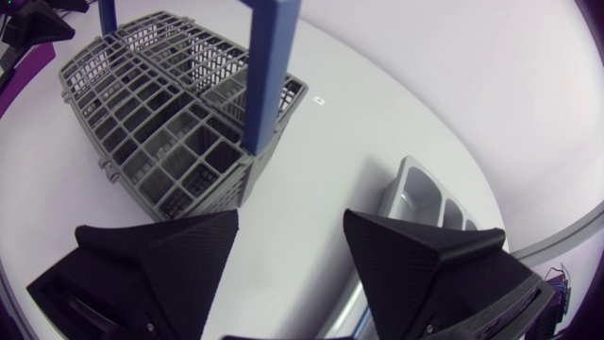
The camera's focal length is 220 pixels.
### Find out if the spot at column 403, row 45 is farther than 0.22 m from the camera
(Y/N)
Y

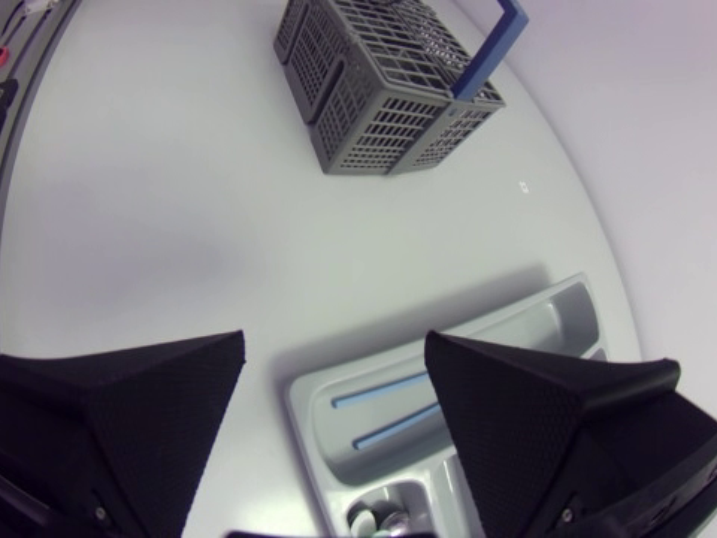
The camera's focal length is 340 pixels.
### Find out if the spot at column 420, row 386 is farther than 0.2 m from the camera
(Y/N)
Y

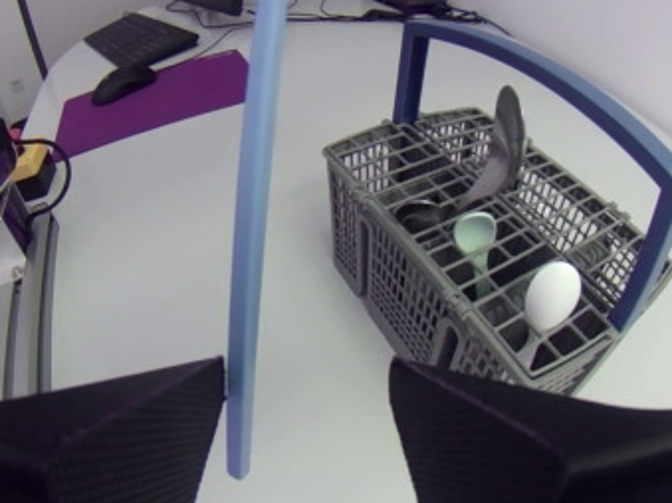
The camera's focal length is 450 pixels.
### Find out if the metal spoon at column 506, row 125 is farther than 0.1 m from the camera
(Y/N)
Y

